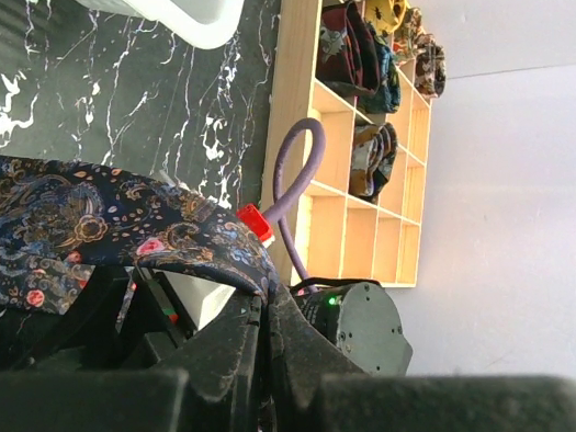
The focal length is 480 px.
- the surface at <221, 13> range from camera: 0.299 m.
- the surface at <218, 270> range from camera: 0.133 m.
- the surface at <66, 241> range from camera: 0.137 m.
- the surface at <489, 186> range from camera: 0.866 m.
